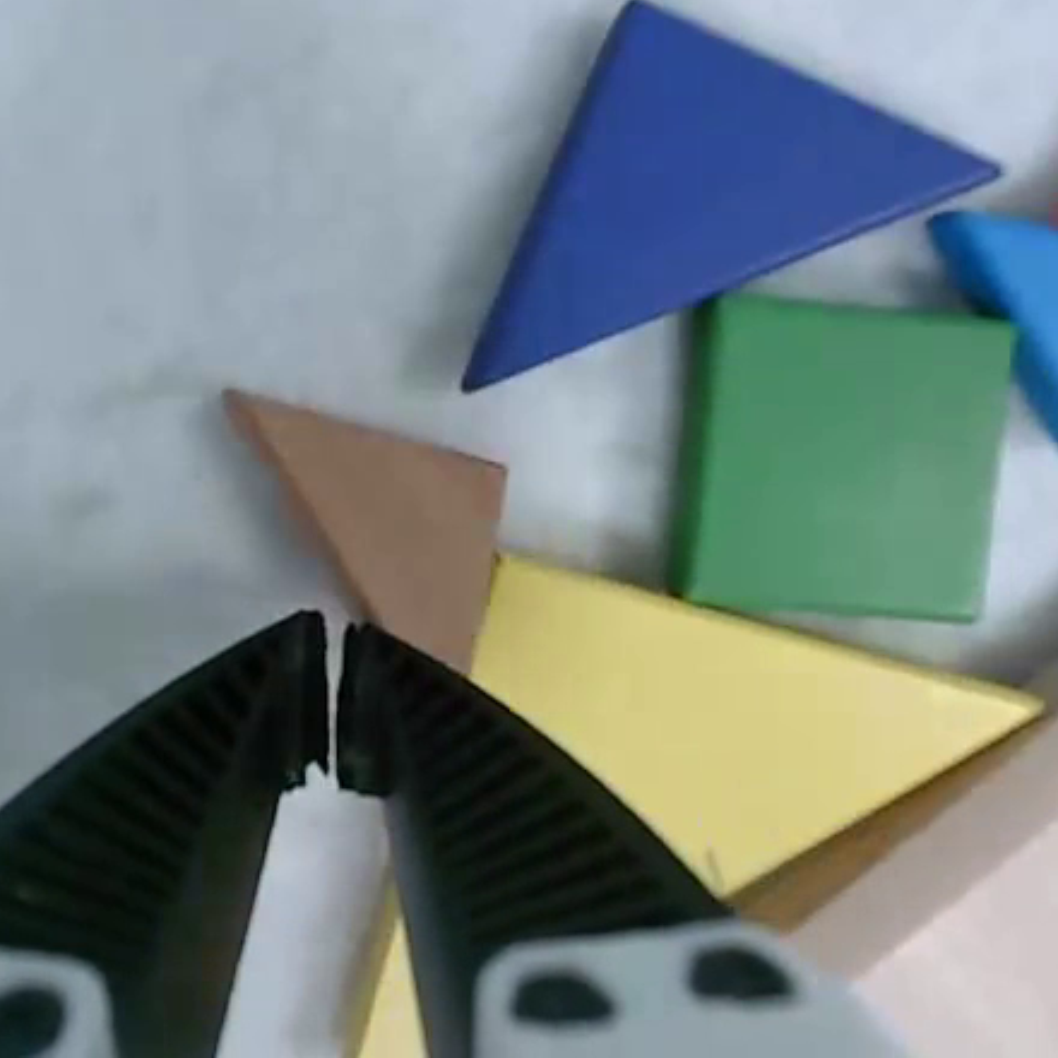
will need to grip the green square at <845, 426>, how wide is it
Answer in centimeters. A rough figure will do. 4 centimeters
